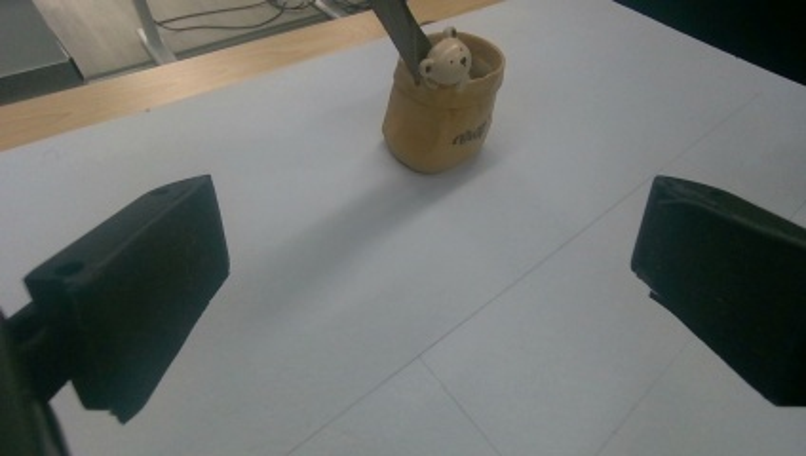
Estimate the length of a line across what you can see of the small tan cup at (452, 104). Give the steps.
True size ≈ 7.4 cm
Opposite edges: (392, 88), (491, 115)
Size in the image = √((491 - 392)² + (115 - 88)²) = 103 px
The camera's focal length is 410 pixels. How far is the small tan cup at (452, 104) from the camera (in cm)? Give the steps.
Distance = focal length · true size / size in the image = 410 · 7.4 / 103 = 29.5 cm
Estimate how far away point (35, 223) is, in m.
0.26
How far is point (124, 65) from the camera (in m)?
1.43
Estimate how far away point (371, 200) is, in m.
0.30
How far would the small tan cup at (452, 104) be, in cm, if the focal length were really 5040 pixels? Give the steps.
Distance = focal length · true size / size in the image = 5040 · 7.4 / 103 = 362.1 cm
